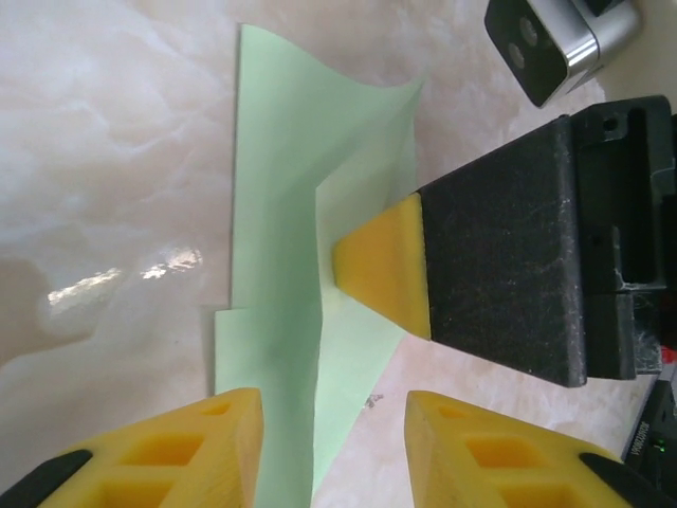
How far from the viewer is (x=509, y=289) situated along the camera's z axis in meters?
0.085

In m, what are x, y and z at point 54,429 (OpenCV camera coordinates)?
(-0.067, 0.042, 0.100)

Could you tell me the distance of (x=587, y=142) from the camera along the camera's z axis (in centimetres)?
8.3

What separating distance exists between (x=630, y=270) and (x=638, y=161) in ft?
0.071

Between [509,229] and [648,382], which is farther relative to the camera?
[648,382]

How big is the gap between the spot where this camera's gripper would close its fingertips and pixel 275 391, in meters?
0.051

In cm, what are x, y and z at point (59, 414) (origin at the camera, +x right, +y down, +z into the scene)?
(-6.7, 3.8, 10.1)

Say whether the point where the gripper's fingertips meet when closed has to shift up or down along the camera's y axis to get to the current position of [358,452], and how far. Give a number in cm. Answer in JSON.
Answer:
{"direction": "down", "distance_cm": 4.1}

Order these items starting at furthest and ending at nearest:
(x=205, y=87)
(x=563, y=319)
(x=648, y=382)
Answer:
(x=648, y=382), (x=205, y=87), (x=563, y=319)

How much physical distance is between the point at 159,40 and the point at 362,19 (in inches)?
3.88

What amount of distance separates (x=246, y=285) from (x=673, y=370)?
0.526 metres

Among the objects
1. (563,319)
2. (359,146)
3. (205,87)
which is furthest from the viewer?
(359,146)

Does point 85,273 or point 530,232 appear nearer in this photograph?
point 530,232

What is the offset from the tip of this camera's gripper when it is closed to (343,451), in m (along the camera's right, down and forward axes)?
(0.004, 0.038, 0.062)

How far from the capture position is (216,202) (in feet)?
0.435

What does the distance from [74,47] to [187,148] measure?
38 mm

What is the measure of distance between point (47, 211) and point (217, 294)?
50 mm

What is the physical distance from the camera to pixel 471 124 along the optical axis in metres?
0.237

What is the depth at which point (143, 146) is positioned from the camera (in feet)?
0.392

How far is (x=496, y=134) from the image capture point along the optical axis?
0.254 metres

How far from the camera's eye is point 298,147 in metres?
0.156

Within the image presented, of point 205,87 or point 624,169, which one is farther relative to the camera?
point 205,87

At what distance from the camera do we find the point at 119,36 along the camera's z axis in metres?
0.118

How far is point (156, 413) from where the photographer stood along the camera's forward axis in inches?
4.54

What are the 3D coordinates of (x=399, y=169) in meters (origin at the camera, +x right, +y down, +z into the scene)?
(0.031, -0.040, 0.192)

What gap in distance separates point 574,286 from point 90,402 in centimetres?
11.6

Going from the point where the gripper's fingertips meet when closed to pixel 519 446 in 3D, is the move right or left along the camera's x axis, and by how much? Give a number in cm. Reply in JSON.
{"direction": "right", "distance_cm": 3.1}
